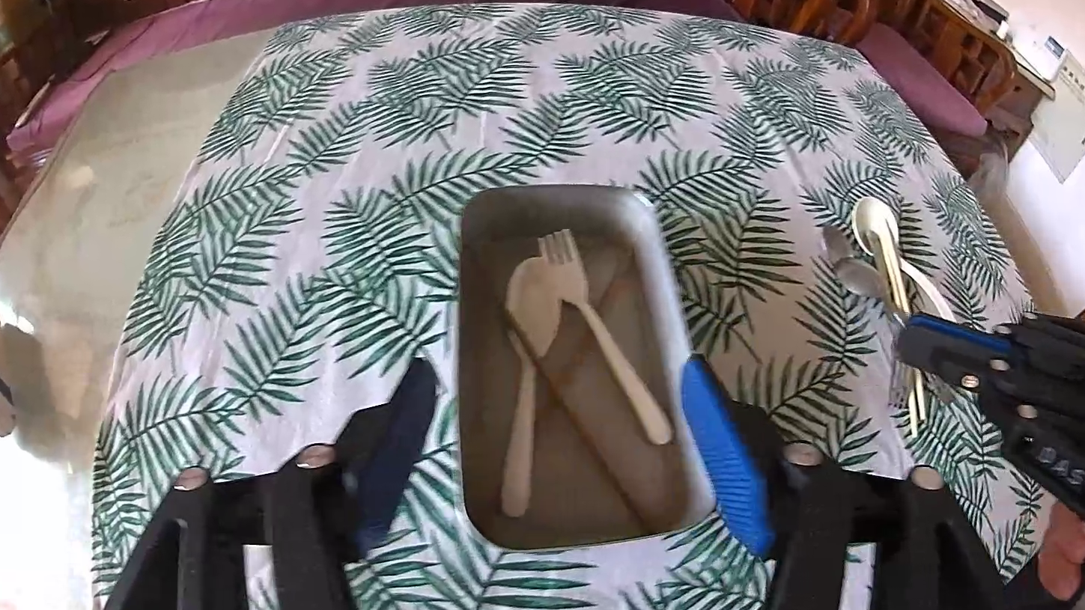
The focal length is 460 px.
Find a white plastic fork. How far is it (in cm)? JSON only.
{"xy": [558, 249], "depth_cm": 29.6}
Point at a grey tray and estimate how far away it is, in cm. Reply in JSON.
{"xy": [600, 483], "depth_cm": 23.2}
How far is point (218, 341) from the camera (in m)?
0.253
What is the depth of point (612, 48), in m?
0.517
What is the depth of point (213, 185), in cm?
33.7
